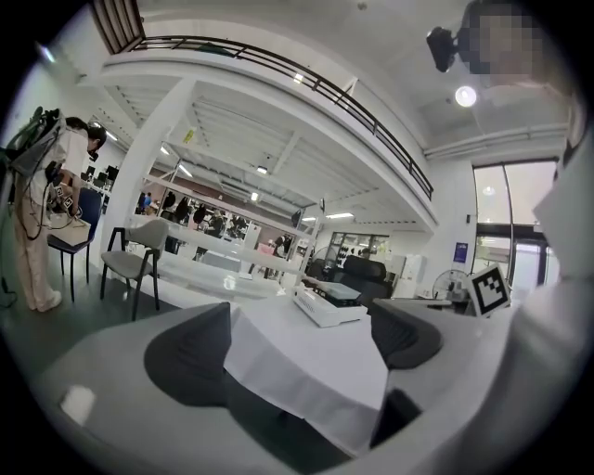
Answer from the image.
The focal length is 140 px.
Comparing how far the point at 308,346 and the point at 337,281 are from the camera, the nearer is the point at 308,346.
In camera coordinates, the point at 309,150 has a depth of 221 cm.
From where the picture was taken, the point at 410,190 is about 217 cm away.
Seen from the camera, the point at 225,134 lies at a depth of 225 cm.
